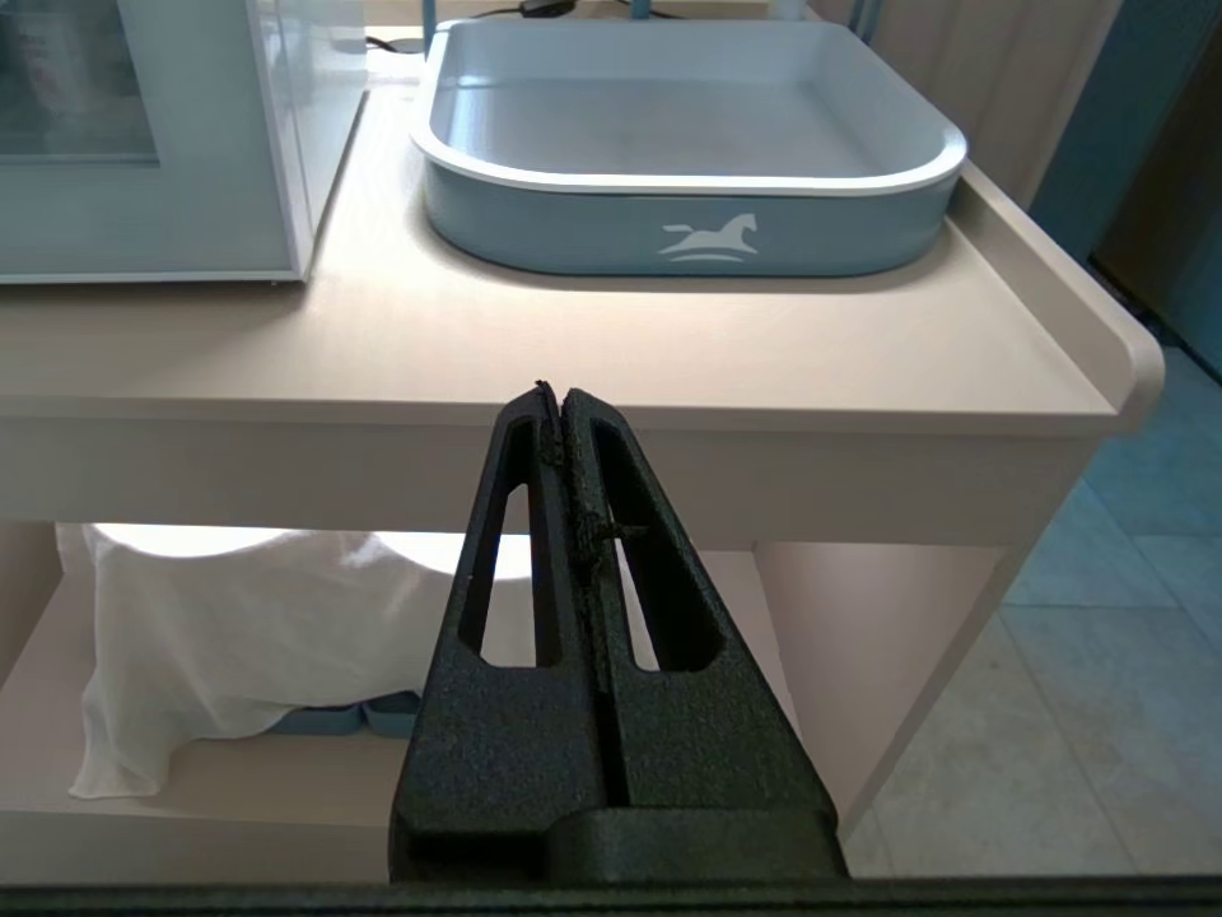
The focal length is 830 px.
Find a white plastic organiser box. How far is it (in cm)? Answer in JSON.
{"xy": [648, 148], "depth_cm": 64.0}
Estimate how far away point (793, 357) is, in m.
0.432
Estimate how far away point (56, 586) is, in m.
0.935
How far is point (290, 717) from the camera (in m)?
0.786
